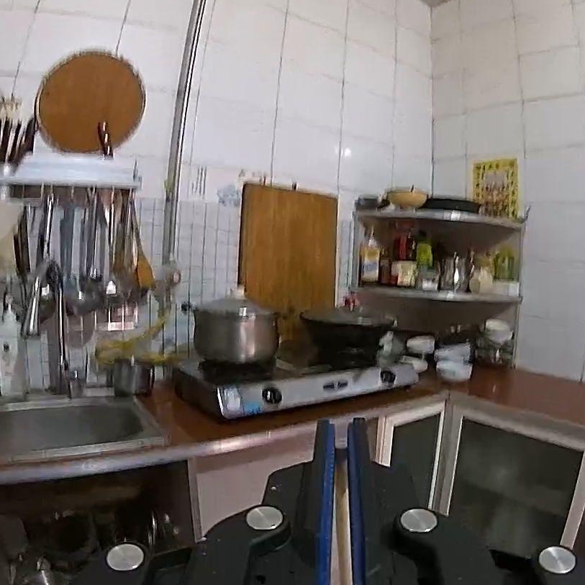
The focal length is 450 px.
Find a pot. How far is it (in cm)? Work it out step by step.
Pixel: (233, 328)
Endpoints: (195, 328), (276, 324)
Apparent size = sqrt((276 - 195)**2 + (328 - 324)**2) = 81 px
True size ~ 22.6 cm
Depth = focal length * true size / apparent size = 450 * 22.6 / 81 = 125.6 cm
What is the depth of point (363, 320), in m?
1.400
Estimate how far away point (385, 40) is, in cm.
188.8
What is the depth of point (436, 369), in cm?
162.3
